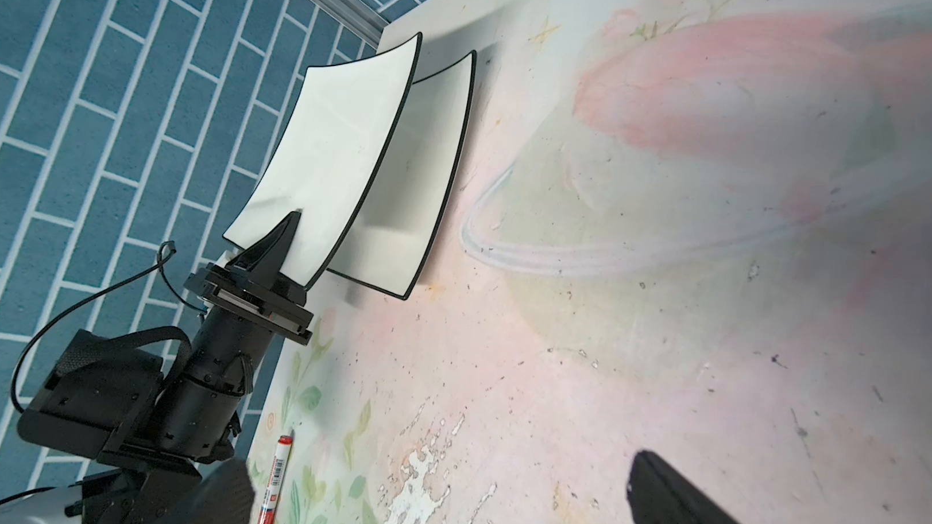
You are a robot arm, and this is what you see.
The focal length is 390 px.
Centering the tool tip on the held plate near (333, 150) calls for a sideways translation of 9.0 centimeters left.
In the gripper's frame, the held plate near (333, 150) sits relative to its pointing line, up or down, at 0.4 centimeters up.
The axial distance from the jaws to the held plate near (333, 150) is 30.6 centimeters.
